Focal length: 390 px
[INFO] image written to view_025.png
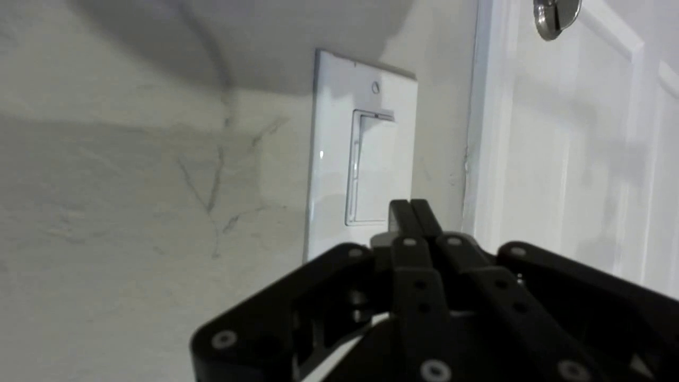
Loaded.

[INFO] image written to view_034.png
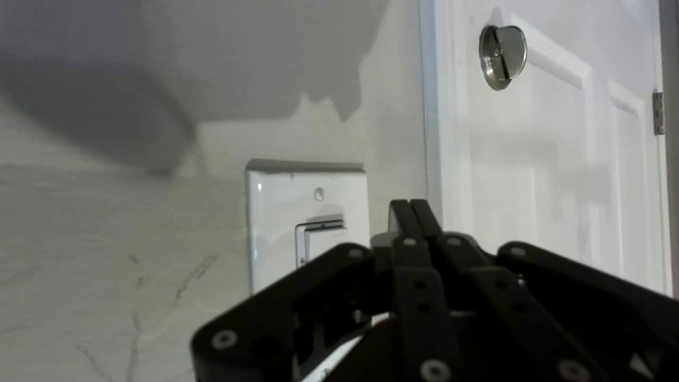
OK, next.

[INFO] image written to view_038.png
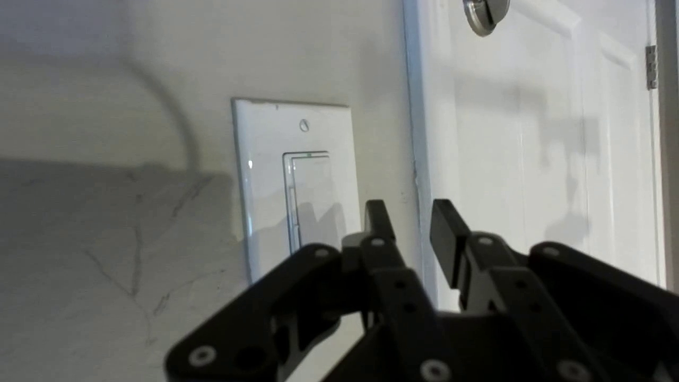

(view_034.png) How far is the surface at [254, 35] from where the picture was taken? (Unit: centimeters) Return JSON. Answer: {"answer_cm": 19.5}
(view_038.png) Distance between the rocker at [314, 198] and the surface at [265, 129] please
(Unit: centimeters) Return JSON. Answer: {"answer_cm": 4.8}
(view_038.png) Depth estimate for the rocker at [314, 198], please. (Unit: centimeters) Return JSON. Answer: {"answer_cm": 22.4}
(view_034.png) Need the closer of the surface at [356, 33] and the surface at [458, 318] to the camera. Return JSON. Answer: {"answer": "surface at [458, 318]"}
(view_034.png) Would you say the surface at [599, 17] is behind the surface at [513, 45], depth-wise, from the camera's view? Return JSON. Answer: {"answer": true}
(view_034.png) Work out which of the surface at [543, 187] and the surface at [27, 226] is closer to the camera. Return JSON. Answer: {"answer": "surface at [27, 226]"}
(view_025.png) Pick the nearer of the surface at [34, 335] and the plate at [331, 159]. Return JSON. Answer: {"answer": "surface at [34, 335]"}
